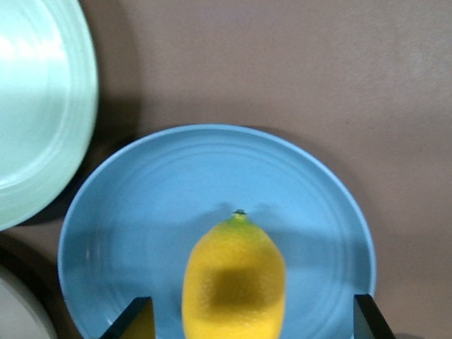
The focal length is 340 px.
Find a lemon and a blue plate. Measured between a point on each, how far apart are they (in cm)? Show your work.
Lemon: at (233, 293), depth ≈ 17.4 cm
Blue plate: at (125, 227), depth ≈ 21.8 cm
Offset across the image ≈ 8.0 cm
Depth offset = 21.8 - 17.4 = 4.4 cm
Total distance = √(offset across the image² + depth offset²) = √(8.0² + 4.4²) = 9.1 cm
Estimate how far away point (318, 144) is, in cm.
21.7
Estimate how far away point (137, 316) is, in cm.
13.1
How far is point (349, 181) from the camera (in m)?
0.224
